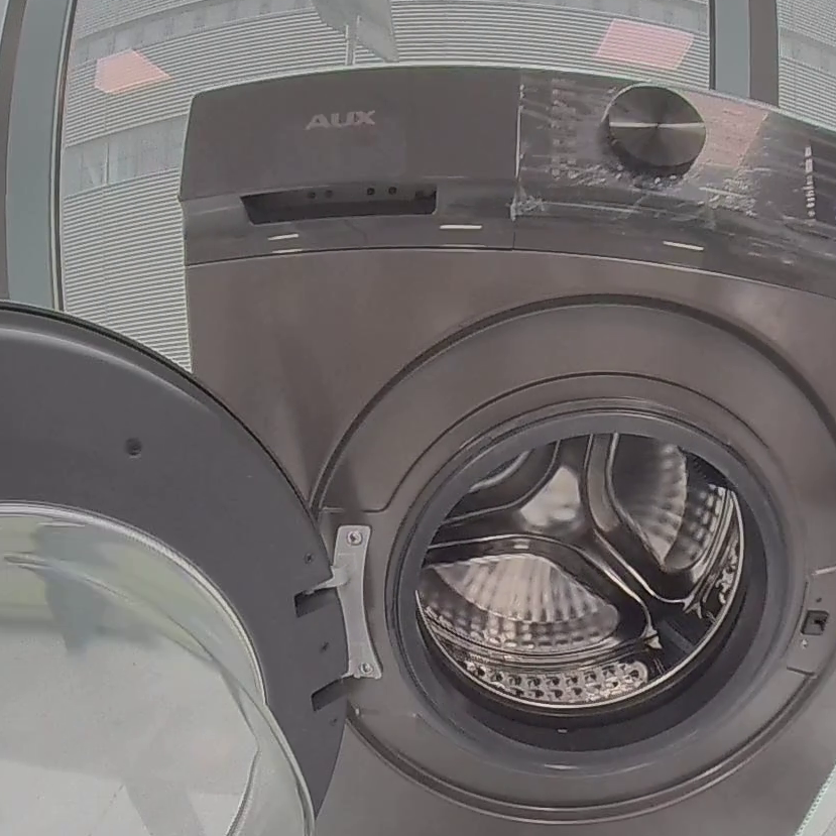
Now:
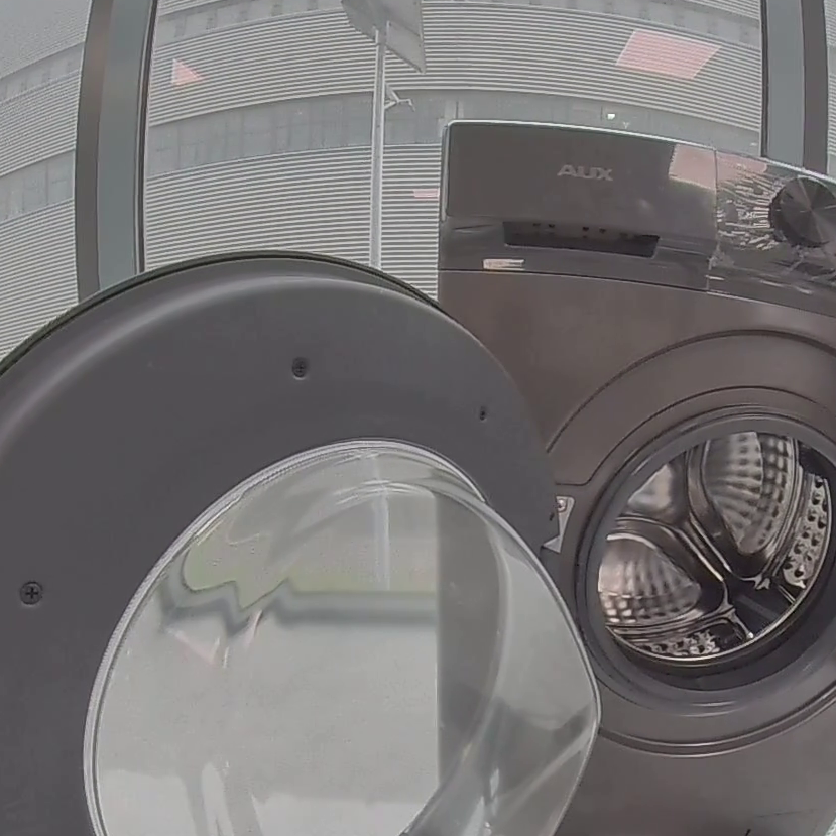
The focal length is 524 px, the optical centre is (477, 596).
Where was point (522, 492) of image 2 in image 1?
[235, 528]
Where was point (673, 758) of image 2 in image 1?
[547, 822]
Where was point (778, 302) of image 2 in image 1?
[623, 255]
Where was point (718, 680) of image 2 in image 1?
[600, 733]
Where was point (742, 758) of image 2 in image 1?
[635, 823]
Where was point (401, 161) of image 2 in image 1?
hidden
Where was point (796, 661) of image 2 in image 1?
[694, 714]
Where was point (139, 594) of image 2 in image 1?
out of view
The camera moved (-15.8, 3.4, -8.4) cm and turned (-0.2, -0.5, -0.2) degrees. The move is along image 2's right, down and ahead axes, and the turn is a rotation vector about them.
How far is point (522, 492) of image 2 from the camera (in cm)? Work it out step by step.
Same point in image 1: (235, 528)
Lens distortion: too large to triangulate
Depth ≈ 36.1 cm
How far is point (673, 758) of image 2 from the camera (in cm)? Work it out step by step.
Same point in image 1: (547, 822)
Lens distortion: too large to triangulate
Depth ≈ 58.4 cm
